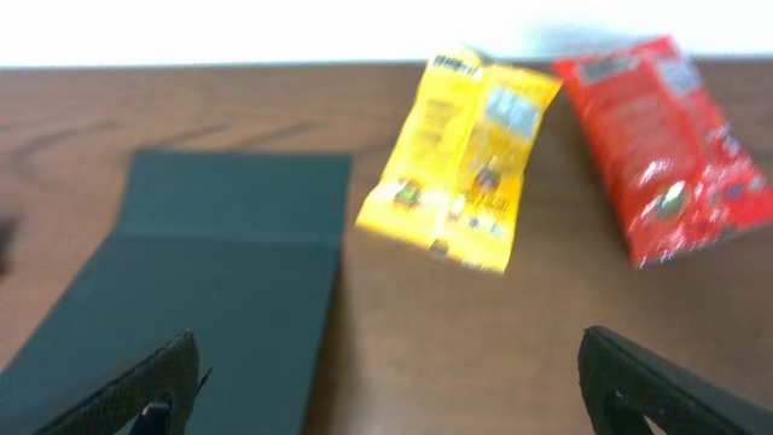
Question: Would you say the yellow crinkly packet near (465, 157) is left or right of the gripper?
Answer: Right.

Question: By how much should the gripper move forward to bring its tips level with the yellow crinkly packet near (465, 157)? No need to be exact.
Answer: 0.21 m.

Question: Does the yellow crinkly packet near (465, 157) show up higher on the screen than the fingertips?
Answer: Yes.

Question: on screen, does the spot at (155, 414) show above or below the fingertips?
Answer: Below.

